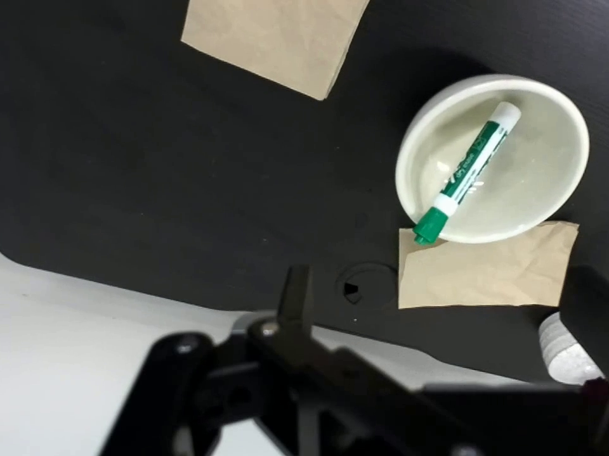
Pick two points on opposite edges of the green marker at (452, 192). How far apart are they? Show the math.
Physical size ≈ 11.6 cm
Edge pixels: (418, 243), (513, 105)
Apparent size = √((513 - 418)² + (243 - 105)²) = 168 px
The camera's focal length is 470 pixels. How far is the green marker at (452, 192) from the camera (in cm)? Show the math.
Distance = focal length × physical size / apparent size = 470 × 11.6 / 168 = 32.5 cm
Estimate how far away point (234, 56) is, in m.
0.320
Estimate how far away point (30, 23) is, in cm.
30.2
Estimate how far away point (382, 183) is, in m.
0.393
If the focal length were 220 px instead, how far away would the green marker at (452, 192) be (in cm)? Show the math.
Distance = focal length × physical size / apparent size = 220 × 11.6 / 168 = 15.2 cm
